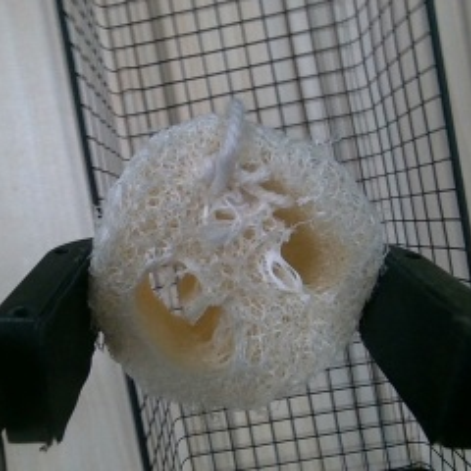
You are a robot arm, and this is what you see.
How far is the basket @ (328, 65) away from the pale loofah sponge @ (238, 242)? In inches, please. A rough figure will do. ~8 in
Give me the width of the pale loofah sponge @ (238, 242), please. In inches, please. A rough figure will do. ~2 in
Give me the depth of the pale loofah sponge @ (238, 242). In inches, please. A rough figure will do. ~3 in
